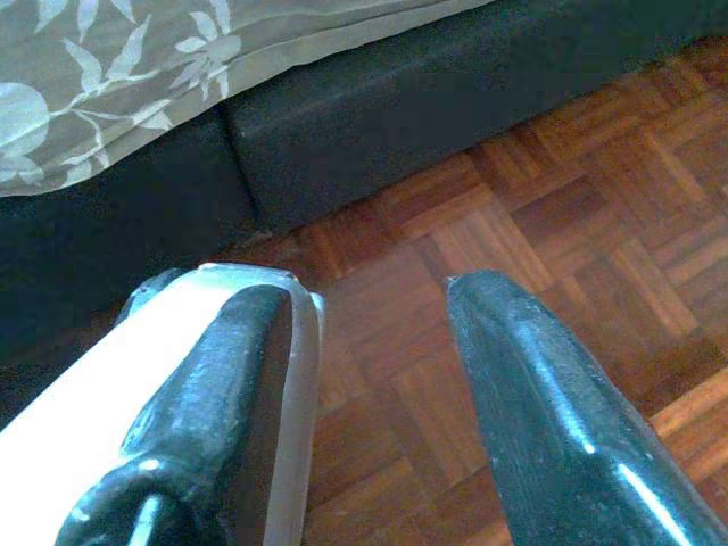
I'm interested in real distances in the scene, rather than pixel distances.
Give an estimate of the distance between the point at (607, 251) and the point at (432, 236). Answer in a sentence.
My estimate is 25.4 cm.
How far does the point at (555, 188) lie from the point of view of this shot? Tell me briefly.
Close to 67.5 cm.
Tell me the distance from the camera to the point at (145, 55). Tell me briefly.
Estimated at 25.9 cm.
How far is the point at (432, 236) from where the picture was taken? Answer in a sentence.
It's about 63.9 cm away.
Can you tell how far the point at (272, 258) is from the camera? Answer in a sentence.
I'd say 60.3 cm.
